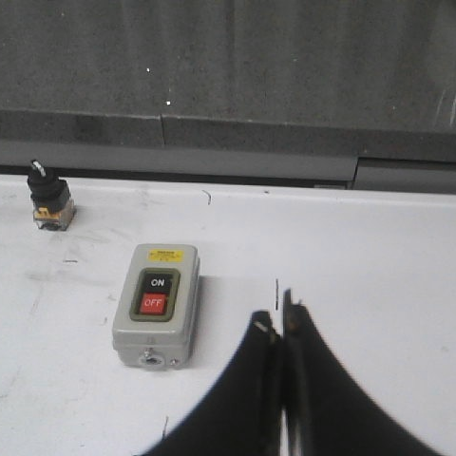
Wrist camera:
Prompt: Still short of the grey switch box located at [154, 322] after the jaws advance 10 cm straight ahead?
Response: Yep.

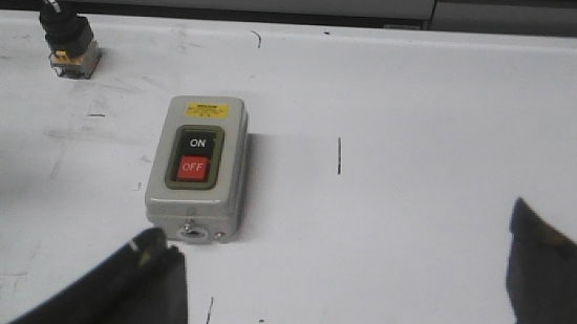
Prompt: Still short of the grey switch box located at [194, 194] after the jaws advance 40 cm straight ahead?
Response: Nope.

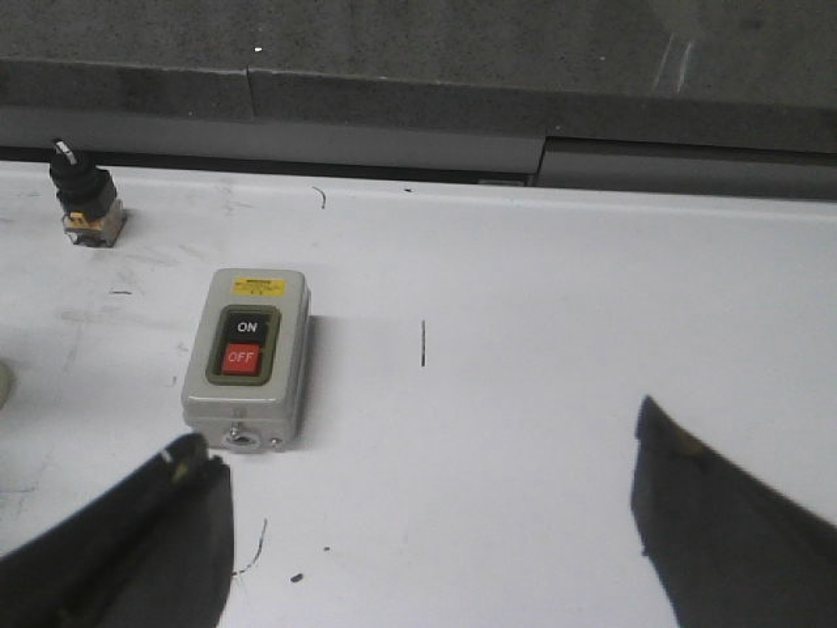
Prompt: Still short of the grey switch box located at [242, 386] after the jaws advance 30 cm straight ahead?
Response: Nope.

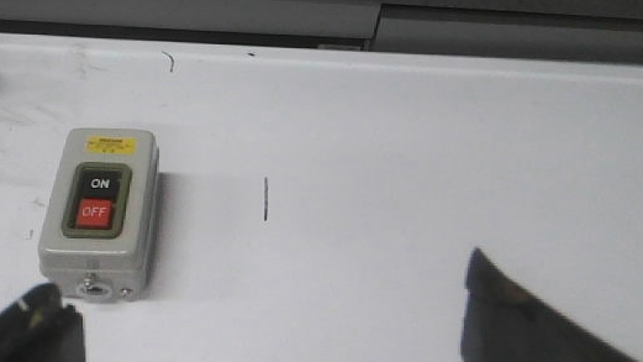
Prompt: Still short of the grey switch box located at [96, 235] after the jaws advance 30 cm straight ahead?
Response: Nope.

